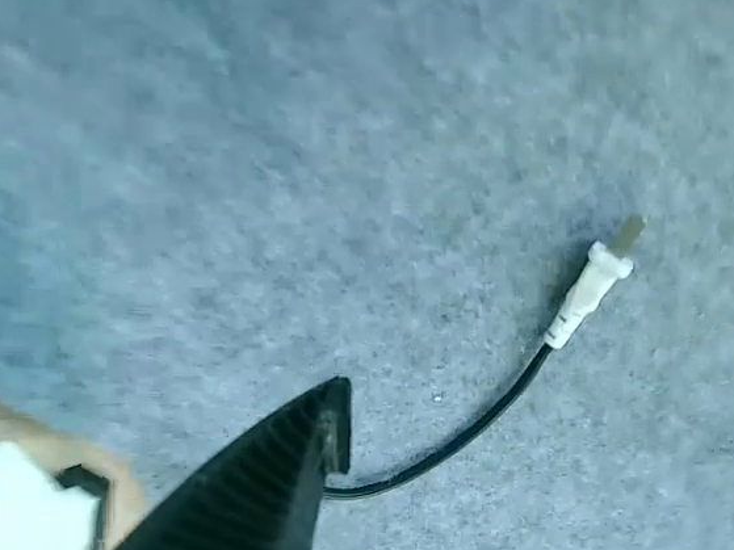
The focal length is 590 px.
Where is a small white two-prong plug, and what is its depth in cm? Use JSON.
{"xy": [609, 264], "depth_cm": 20.8}
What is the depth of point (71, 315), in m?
0.189
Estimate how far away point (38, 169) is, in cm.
17.7
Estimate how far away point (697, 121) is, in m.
0.215
